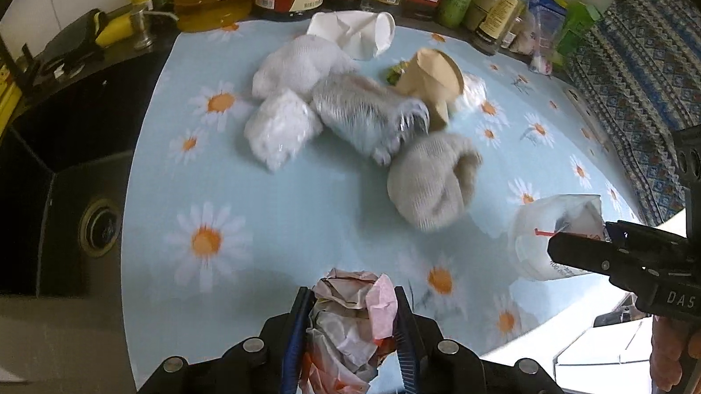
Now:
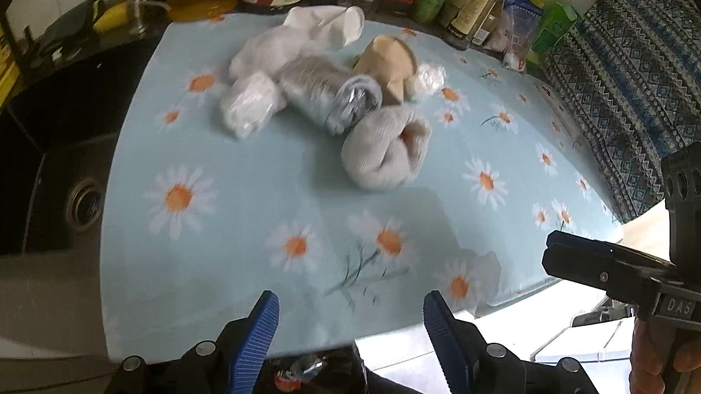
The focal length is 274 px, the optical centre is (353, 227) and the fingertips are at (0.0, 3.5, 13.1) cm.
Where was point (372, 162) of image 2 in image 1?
[430, 202]
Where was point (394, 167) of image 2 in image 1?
[450, 204]
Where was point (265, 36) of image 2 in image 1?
[289, 48]
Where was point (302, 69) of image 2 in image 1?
[340, 90]
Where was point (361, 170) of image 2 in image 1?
[417, 211]
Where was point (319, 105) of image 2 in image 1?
[364, 133]
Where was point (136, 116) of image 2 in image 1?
[148, 144]
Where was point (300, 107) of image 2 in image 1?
[339, 132]
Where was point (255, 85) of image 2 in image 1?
[286, 108]
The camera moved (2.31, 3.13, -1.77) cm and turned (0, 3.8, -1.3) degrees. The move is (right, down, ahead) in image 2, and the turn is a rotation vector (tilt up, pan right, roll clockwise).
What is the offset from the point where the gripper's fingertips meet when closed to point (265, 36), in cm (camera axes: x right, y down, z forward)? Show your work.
Match in image 1: (289, 48)
Lens distortion: too large to triangulate
Depth ~ 21.2 cm
Right of the camera ~ -8.7 cm
Down from the camera ~ -19.0 cm
From the fingertips = (right, down, depth) - fingertips = (-8.7, -19.0, 21.2) - (0.0, 3.5, 13.1) = (-8.7, -22.5, 8.1) cm
Would closing now pinch that exact spot? no
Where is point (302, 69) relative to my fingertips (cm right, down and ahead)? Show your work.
Match in image 1: (340, 90)
Lens distortion: too large to triangulate
Depth ~ 20.0 cm
Right of the camera ~ -4.2 cm
Down from the camera ~ -13.3 cm
From the fingertips = (right, down, depth) - fingertips = (-4.2, -13.3, 20.0) - (0.0, 3.5, 13.1) = (-4.2, -16.8, 6.9) cm
Would closing now pinch that exact spot? no
